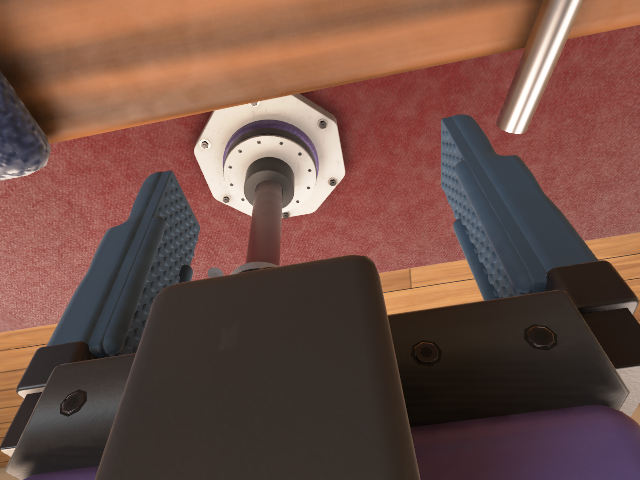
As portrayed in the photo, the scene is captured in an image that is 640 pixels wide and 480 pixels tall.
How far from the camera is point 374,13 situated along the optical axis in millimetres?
244

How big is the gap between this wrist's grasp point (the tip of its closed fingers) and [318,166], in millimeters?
902

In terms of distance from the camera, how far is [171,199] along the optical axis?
147 millimetres

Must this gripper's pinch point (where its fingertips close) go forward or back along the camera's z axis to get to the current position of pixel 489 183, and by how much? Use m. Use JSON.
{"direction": "back", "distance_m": 0.044}

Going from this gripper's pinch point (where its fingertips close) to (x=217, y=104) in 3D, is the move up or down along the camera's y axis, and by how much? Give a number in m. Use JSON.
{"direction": "up", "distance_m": 0.066}

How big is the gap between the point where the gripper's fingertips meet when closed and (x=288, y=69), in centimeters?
13.6

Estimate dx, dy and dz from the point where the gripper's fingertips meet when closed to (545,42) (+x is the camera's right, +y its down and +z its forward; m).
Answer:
(0.132, -0.089, 0.084)

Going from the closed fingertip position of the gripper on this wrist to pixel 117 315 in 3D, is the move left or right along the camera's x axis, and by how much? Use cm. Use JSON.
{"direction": "left", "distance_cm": 4.6}

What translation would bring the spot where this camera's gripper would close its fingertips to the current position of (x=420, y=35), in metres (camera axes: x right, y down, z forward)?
(0.064, -0.099, 0.097)

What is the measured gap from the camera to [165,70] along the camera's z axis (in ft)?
0.856

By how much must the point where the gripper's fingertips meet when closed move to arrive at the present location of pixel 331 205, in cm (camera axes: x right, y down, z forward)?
(3.6, -7.4, 104.1)

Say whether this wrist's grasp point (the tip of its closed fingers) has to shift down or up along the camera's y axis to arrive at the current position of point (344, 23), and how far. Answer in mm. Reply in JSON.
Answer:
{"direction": "up", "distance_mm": 103}

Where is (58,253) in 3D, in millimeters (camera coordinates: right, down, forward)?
(-790, 41, 1279)

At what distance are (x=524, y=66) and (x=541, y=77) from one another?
0.47 inches

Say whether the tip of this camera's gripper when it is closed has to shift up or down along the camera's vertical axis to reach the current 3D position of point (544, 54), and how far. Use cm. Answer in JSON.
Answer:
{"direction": "up", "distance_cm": 8.4}

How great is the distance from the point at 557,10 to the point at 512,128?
69mm

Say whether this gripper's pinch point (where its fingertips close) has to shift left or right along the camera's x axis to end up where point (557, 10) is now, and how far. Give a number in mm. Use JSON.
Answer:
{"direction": "right", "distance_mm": 133}

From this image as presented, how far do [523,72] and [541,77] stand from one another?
1.1 centimetres

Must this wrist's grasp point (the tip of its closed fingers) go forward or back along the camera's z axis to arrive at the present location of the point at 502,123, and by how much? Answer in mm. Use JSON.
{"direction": "forward", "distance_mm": 122}

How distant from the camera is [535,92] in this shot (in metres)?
0.259
